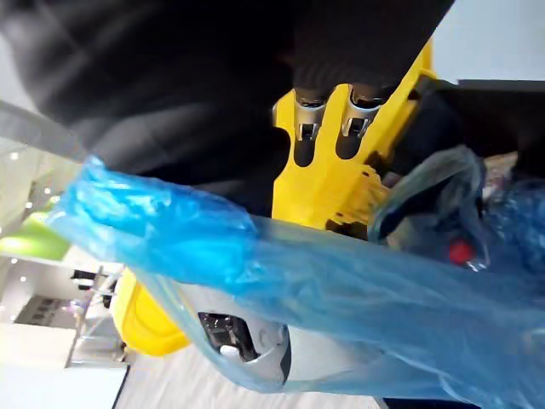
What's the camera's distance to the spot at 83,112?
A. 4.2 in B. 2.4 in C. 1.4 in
B.
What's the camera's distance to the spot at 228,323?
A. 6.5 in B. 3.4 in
B.
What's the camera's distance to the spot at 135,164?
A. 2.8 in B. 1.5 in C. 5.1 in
A.
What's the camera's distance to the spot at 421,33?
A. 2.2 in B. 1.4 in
A.
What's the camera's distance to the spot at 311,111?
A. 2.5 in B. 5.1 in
B.
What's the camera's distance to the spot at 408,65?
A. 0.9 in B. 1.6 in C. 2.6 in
C.
